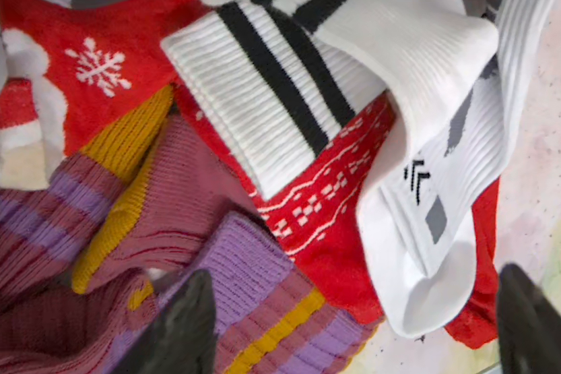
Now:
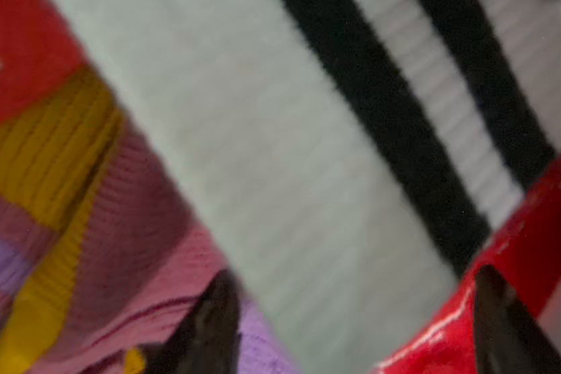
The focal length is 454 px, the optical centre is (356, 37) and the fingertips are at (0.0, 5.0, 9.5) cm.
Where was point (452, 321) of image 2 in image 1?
[330, 226]
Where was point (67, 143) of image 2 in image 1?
[139, 134]
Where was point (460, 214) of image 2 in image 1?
[314, 130]
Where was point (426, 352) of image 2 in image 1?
[315, 247]
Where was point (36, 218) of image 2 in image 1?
[117, 176]
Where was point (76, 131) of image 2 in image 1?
[144, 128]
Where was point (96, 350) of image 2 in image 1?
[133, 258]
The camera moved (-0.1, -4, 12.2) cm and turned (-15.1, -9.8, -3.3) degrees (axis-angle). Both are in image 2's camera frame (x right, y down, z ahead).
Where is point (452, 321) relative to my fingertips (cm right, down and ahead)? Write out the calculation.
Match in image 1: (330, 226)
Lens distortion: small
Corrected for the turn = (330, 226) rotated by (15.1, 9.8, 3.3) degrees = (401, 97)
Disparity in y = 97 - 321 = -224 px
Pixels from centre = 97 - 37 = 60 px
Depth = (focal length * move down - pixels from centre * move ahead) / disparity = (454 * (-4) - 60 * 12.2) / (-224) = (-1816 - 732) / (-224) = -2548 / (-224) = 11.4 cm
Right of the camera: about 2.4 cm
Down from the camera: about 6.7 cm
From the fingertips = (right, down, depth) - fingertips = (2.4, 6.7, 11.4) - (0.0, 5.0, 9.5) = (2.4, 1.7, 1.9) cm
Between the fingers? no
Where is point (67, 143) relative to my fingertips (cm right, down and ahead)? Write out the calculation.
Match in image 1: (139, 134)
Lens distortion: small
Corrected for the turn = (139, 134) rotated by (15.1, 9.8, 3.3) degrees = (230, 1)
Disparity in x = 230 - 67 = 163 px
Pixels from centre = 230 - 356 = -126 px
Depth = (focal length * move right - pixels from centre * move ahead) / disparity = (454 * (-0.1) - (-126) * 12.2) / 163 = (-45.4 - (-1537.2)) / 163 = 1491.8 / 163 = 9.2 cm
Right of the camera = (x - centre x) * depth / focal length = (67 - 356) * 9.2 / 454 = -5.9 cm
Down from the camera = (y - centre y) * depth / focal length = (143 - 37) * 9.2 / 454 = 2.1 cm
From the fingertips = (right, down, depth) - fingertips = (-5.9, 2.1, 9.2) - (0.0, 5.0, 9.5) = (-5.9, -2.9, -0.3) cm
Between the fingers? no
